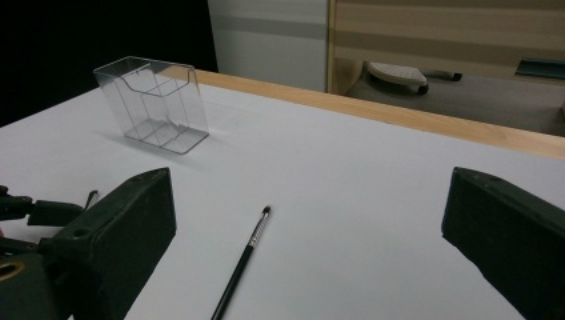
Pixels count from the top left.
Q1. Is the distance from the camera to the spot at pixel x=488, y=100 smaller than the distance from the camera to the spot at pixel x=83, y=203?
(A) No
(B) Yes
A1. (A)

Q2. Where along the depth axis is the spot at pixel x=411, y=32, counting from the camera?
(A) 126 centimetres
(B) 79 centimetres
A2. (A)

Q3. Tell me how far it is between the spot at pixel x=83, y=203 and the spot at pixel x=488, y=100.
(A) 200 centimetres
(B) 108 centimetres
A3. (A)

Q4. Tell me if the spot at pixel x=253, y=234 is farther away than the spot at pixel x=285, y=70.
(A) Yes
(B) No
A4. (B)

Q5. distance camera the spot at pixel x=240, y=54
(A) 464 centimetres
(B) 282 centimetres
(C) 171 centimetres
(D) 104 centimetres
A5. (C)

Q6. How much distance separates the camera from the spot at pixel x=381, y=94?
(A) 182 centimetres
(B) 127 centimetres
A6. (A)

